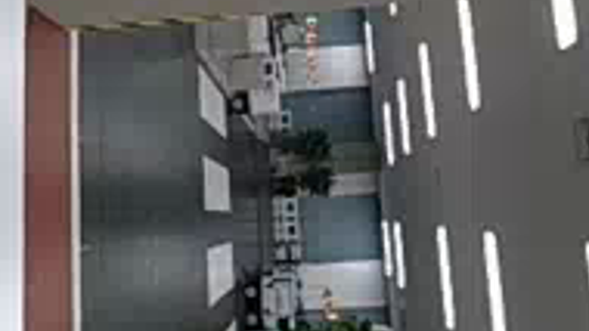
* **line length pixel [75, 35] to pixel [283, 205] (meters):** 8.5
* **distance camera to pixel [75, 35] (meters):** 3.2
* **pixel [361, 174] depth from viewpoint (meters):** 11.4
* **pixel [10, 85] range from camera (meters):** 0.6
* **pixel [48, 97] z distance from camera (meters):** 2.8
